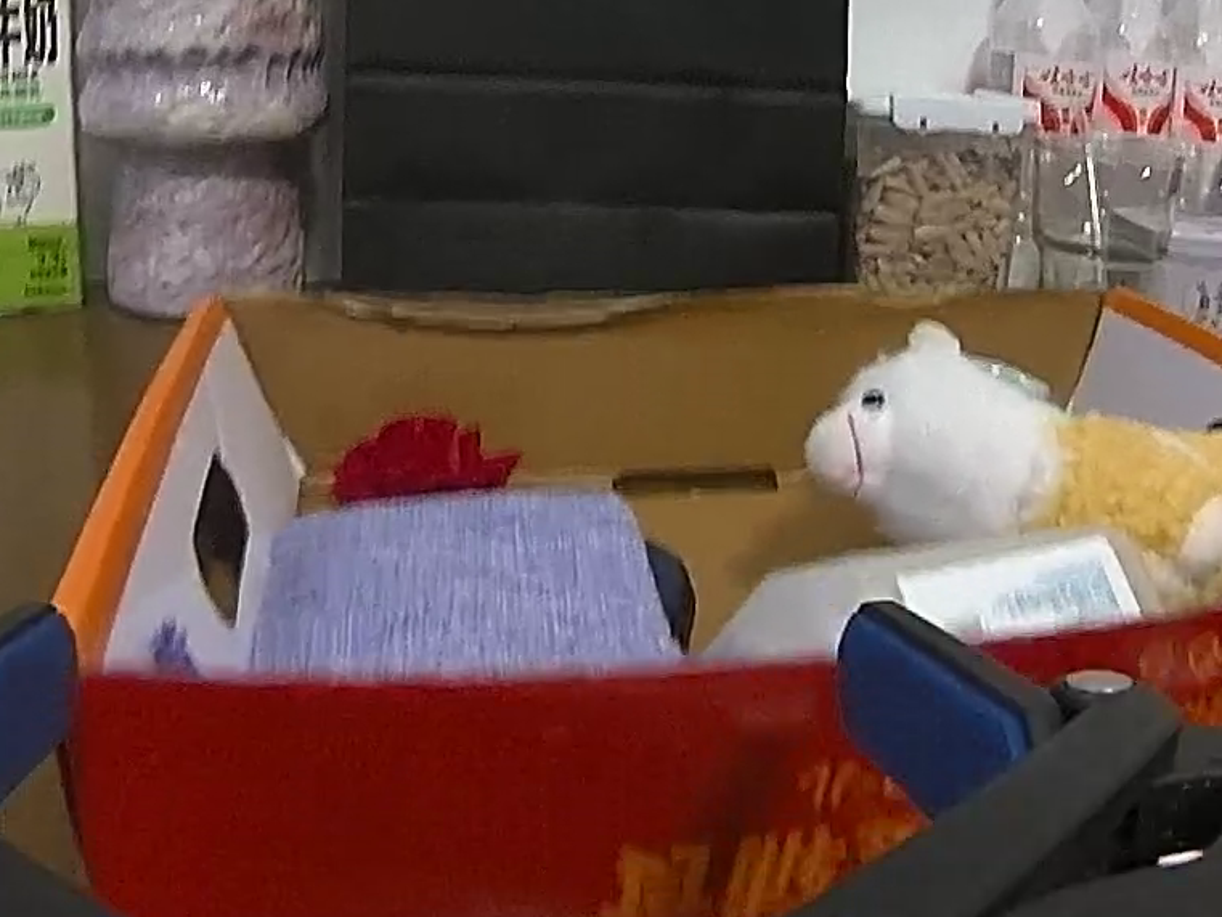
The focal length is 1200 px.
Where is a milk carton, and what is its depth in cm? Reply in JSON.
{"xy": [8, 108], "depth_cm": 61.2}
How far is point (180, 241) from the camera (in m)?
0.616
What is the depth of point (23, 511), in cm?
39.0
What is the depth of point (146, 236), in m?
0.622
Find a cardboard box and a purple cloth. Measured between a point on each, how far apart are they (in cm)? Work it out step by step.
Cardboard box: pixel (688, 803), depth ~ 17.9 cm
Purple cloth: pixel (500, 578), depth ~ 27.0 cm
Offset across the image ~ 3.3 cm
Depth offset = 27.0 - 17.9 = 9.1 cm
Distance = sqrt(offset across the image**2 + depth offset**2) = sqrt(3.3**2 + 9.1**2) = 9.7 cm
